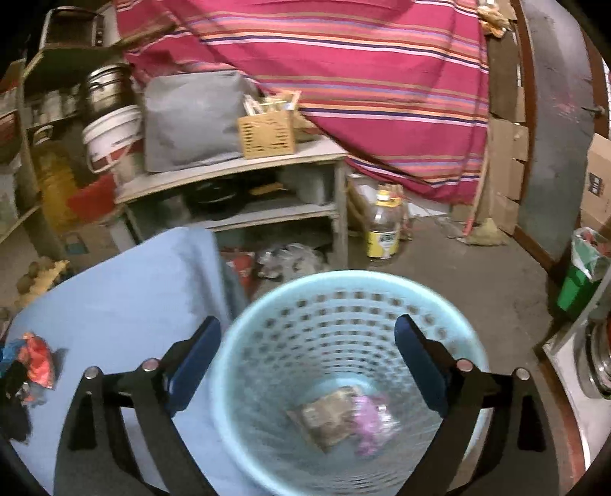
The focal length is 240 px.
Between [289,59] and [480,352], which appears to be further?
[289,59]

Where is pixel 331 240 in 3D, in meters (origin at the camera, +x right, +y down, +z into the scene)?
(0.104, -0.040, 0.982)

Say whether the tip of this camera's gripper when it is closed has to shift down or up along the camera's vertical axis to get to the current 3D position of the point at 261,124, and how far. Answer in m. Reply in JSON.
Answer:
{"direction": "up", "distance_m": 0.386}

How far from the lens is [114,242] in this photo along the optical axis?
1.846 feet

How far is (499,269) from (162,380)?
1.33 metres

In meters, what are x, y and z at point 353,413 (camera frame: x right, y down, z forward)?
(0.076, 0.267, 0.313)

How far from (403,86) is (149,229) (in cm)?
120.6

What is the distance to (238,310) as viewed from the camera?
37.1cm

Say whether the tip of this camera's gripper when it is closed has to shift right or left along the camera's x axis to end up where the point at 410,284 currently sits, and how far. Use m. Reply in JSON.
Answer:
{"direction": "right", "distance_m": 0.116}

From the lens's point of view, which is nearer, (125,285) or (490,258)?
(125,285)

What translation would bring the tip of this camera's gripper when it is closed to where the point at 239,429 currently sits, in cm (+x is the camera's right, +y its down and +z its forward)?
(-5.3, 10.3, 1.0)

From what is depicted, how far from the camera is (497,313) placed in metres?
0.71

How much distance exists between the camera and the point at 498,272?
880 millimetres

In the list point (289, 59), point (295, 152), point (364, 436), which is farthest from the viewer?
point (289, 59)

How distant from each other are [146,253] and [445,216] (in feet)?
5.07

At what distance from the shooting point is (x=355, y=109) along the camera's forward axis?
83.8cm

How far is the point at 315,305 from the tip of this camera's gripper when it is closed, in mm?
157

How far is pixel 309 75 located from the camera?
2.429 feet

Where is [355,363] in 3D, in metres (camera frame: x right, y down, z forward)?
(0.081, 0.188, 0.351)

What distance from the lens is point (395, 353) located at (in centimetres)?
29.4

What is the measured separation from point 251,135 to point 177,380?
26.06 inches

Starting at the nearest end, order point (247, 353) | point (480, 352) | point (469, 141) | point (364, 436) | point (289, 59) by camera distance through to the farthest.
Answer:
point (480, 352), point (247, 353), point (364, 436), point (289, 59), point (469, 141)

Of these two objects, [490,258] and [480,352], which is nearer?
[480,352]

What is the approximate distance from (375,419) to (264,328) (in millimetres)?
230

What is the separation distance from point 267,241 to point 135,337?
0.77m

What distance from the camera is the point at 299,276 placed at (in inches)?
36.57

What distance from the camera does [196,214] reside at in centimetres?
79.9
